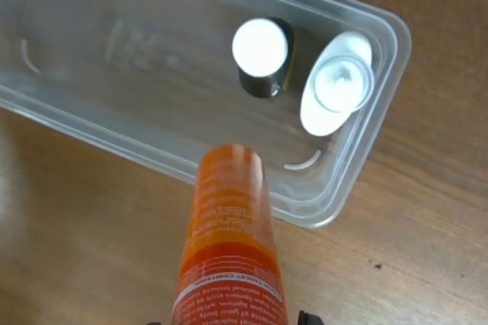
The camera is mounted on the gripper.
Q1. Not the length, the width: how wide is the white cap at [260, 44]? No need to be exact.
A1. 0.03 meters.

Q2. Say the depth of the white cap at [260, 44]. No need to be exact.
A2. 0.25 meters.

